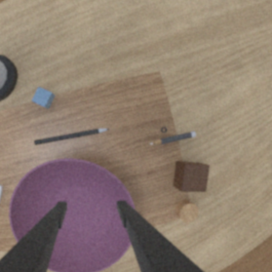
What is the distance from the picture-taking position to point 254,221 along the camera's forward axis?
1.300ft

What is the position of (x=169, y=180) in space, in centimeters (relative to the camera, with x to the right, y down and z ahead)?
(6.0, 7.6, 36.4)

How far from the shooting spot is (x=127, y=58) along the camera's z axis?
0.357m

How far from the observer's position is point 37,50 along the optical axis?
1.085ft

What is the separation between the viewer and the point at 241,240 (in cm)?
39.1

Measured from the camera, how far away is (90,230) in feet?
1.094

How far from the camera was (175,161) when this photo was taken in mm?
366

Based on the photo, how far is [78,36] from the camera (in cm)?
34.4

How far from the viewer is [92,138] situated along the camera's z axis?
1.128 feet
